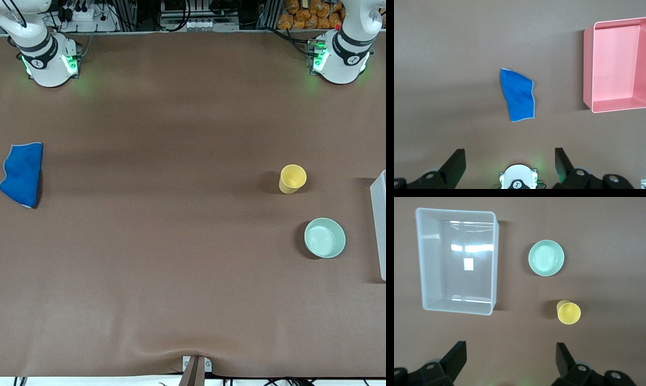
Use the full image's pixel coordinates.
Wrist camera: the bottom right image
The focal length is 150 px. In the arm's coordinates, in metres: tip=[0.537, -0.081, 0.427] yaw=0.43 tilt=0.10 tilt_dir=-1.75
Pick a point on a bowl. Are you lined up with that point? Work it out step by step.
Bowl: pixel (546, 257)
Going straight down, the gripper lands at: (525, 290)
Error right in the picture ~ 0.081 m
Error up in the picture ~ 0.120 m
Picture right, in the arm's axes = (cos(yaw), sin(yaw)) = (cos(0.43), sin(0.43)) = (0.909, 0.417)
Picture up, in the arm's axes = (-sin(yaw), cos(yaw)) = (-0.417, 0.909)
Move = error right * picture right + error up * picture up = 0.081 * (0.909, 0.417) + 0.120 * (-0.417, 0.909) = (0.024, 0.143) m
Goal = tip + move = (0.537, -0.081) + (0.024, 0.143) = (0.561, 0.062) m
Distance to move = sqrt(0.024**2 + 0.143**2) = 0.145 m
Lined up (within 0.02 m)? 0.145 >= 0.02, so no
